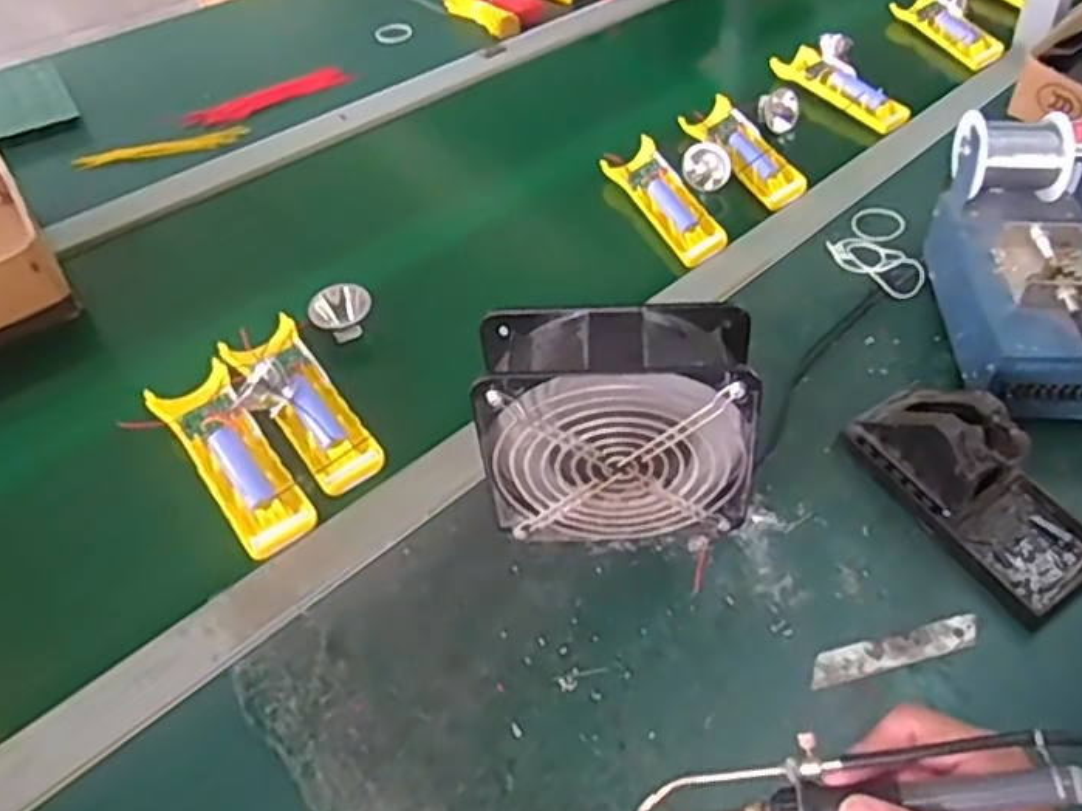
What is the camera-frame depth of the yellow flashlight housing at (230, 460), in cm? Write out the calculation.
Edge pixels: (148, 390), (257, 561)
True size parallel to the image plane ~ 13.1 cm
Apparent size = sqrt((257 - 148)**2 + (561 - 390)**2) = 203 px
Focal length ~ 870 px
Distance from the camera = focal length * true size / apparent size = 870 * 13.1 / 203 = 56.1 cm
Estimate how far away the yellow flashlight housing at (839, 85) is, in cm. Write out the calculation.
Edge pixels: (774, 56), (899, 126)
True size parallel to the image plane ~ 15.1 cm
Apparent size = sqrt((899 - 774)**2 + (126 - 56)**2) = 143 px
Distance from the camera = focal length * true size / apparent size = 870 * 15.1 / 143 = 91.9 cm
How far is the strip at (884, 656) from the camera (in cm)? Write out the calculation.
Edge pixels: (811, 674), (977, 628)
True size parallel to the image plane ~ 9.6 cm
Apparent size = sqrt((977 - 811)**2 + (674 - 628)**2) = 172 px
Distance from the camera = focal length * true size / apparent size = 870 * 9.6 / 172 = 48.6 cm
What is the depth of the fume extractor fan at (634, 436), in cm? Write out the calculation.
Edge pixels: (473, 421), (759, 421)
True size parallel to the image plane ~ 16.5 cm
Apparent size = 759 - 473 = 286 px
Distance from the camera = focal length * true size / apparent size = 870 * 16.5 / 286 = 50.2 cm
